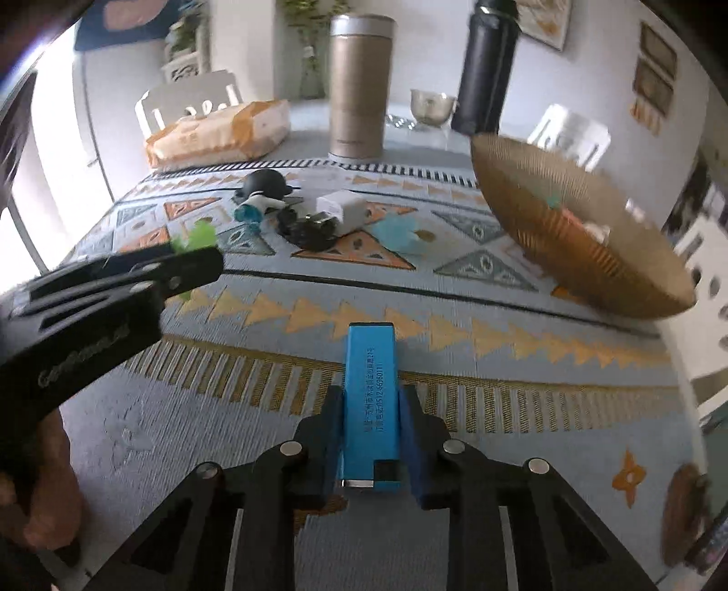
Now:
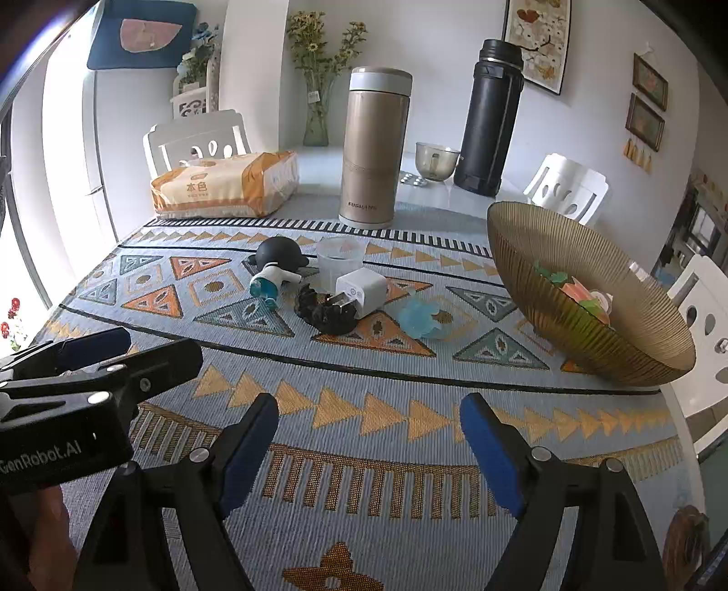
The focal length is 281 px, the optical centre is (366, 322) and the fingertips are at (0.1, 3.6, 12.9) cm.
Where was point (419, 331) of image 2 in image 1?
[398, 244]
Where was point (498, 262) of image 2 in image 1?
[484, 187]
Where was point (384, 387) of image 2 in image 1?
[360, 295]
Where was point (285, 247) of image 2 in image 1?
[270, 177]
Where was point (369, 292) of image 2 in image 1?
[347, 209]
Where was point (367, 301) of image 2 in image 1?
[346, 218]
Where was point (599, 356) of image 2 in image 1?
[593, 280]
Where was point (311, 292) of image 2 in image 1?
[291, 212]
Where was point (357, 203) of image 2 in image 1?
[344, 140]
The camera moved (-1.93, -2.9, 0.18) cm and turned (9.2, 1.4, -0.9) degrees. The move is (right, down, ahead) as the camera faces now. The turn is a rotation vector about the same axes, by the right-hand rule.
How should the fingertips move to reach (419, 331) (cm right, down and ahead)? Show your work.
In image 1: (398, 244)
Lens distortion: small
Corrected for the turn = (398, 244) rotated by (-9.2, -1.4, 0.9) degrees = (391, 291)
Parallax in y = 291 - 331 = -40 px
Pixels from centre = 291 - 322 = -31 px
Depth = (focal length * move down - pixels from centre * move ahead) / parallax = (281 * (-2.9) - (-31) * 0.18) / (-40) = (-814.9 - (-5.58)) / (-40) = -809.32 / (-40) = 20.2 cm
Right of the camera = (x - centre x) * depth / focal length = (419 - 366) * 20.2 / 281 = 3.8 cm
Down from the camera = (y - centre y) * depth / focal length = (331 - 322) * 20.2 / 281 = 0.6 cm
From the fingertips = (right, down, depth) - fingertips = (3.8, 0.6, 20.2) - (0.1, 3.6, 12.9) = (3.7, -3.0, 7.3) cm
If I closed now, would that point be between the fingertips? no
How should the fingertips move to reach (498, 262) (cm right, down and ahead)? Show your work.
In image 1: (484, 187)
Lens distortion: too large to triangulate
Depth: about 20.8 cm
Right of the camera: about 10.7 cm
Down from the camera: about -4.9 cm
From the fingertips = (right, down, depth) - fingertips = (10.7, -4.9, 20.8) - (0.1, 3.6, 12.9) = (10.6, -8.5, 7.9) cm
If I closed now, would that point be between the fingertips? no
